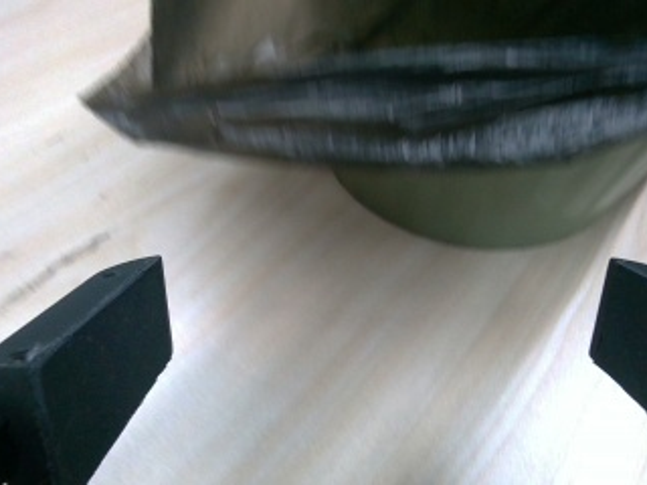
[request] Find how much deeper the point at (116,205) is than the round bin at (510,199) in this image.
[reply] Approximately 58 millimeters
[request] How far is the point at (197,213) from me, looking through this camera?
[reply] Approximately 213 millimeters
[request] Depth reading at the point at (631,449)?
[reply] Approximately 145 millimeters
